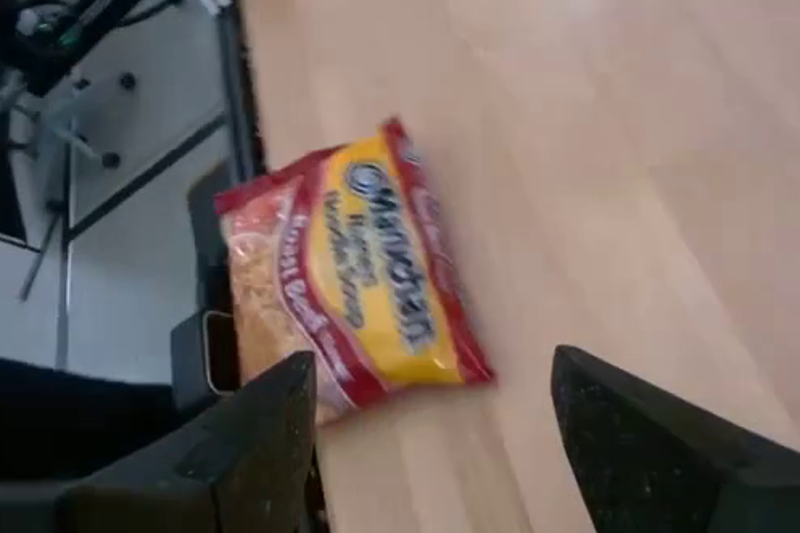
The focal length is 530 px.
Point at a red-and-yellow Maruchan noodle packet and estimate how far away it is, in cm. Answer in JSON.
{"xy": [343, 271], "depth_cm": 23.0}
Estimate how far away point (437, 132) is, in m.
0.28
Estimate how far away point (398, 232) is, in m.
0.23
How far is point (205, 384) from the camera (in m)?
0.24
